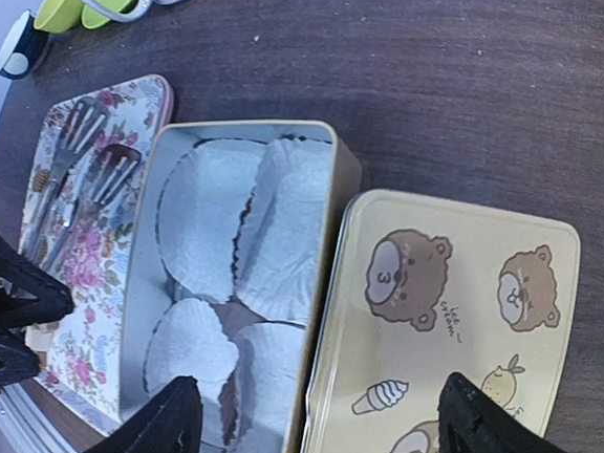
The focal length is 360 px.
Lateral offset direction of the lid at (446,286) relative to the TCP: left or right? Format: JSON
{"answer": "right"}
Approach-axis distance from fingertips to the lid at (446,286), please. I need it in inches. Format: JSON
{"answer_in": 2.1}
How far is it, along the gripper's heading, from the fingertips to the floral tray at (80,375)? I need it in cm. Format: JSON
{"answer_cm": 10.3}
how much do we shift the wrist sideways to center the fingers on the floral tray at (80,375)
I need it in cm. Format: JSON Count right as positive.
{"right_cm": -21.2}
